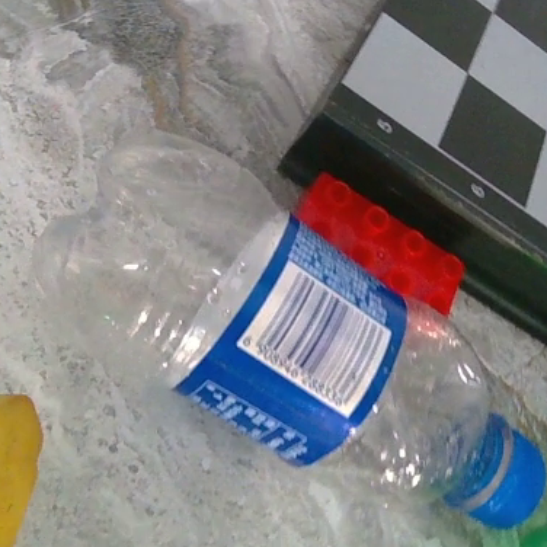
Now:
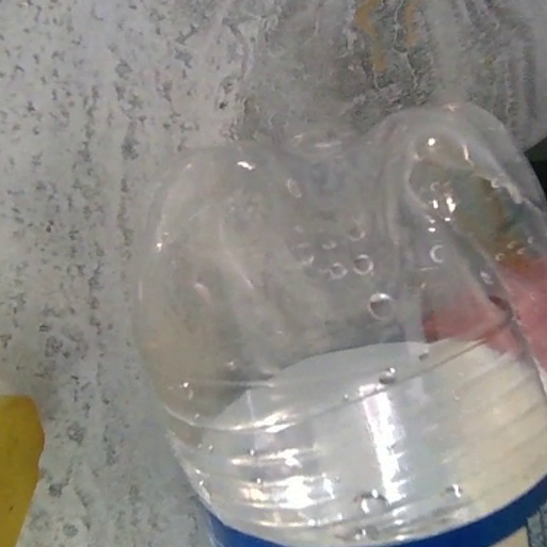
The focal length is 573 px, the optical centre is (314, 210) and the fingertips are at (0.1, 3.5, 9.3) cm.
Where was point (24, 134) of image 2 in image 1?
[2, 261]
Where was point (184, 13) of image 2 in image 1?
[60, 162]
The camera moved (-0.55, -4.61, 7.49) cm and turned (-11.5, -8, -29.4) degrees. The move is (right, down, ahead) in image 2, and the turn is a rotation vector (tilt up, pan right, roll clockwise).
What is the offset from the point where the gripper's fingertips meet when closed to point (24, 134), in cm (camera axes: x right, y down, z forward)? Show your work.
Same point in image 1: (2, 261)
Lens distortion: small
With the camera's turn undone = (2, 261) rotated by (11.5, 8, 29.4) degrees = (132, 16)
Shift in y = 16 - 134 = -118 px
Pixels from centre = 16 - 210 = -194 px
Depth = (focal length * move down - pixels from centre * move ahead) / shift = (573 * (-4.61) - (-194) * 7.49) / (-118) = (-2641.53 - (-1453.06)) / (-118) = -1188.47 / (-118) = 10.1 cm
Right of the camera = (x - centre x) * depth / focal length = (24 - 314) * 10.1 / 573 = -5.1 cm
Down from the camera = (y - centre y) * depth / focal length = (134 - 210) * 10.1 / 573 = -1.3 cm
Offset = (right, down, depth) - fingertips = (-5.1, -1.3, 10.1) - (0.1, 3.5, 9.3) = (-5.2, -4.8, 0.8) cm
Is that point where the fingertips would close? no
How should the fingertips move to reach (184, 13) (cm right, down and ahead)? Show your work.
Same point in image 1: (60, 162)
Lens distortion: small
With the camera's turn undone = (60, 162) rotated by (11.5, 8, 29.4) degrees = (221, -50)
Shift in y = -50 - 13 = -63 px
Pixels from centre = -50 - 210 = -260 px
Depth = (focal length * move down - pixels from centre * move ahead) / shift = (573 * (-4.61) - (-260) * 7.49) / (-63) = (-2641.53 - (-1947.4)) / (-63) = -694.13 / (-63) = 11.0 cm
Right of the camera = (x - centre x) * depth / focal length = (184 - 314) * 11.0 / 573 = -2.5 cm
Down from the camera = (y - centre y) * depth / focal length = (13 - 210) * 11.0 / 573 = -3.8 cm
Offset = (right, down, depth) - fingertips = (-2.5, -3.8, 11.0) - (0.1, 3.5, 9.3) = (-2.6, -7.3, 1.7) cm
Is that point where the fingertips would close? no
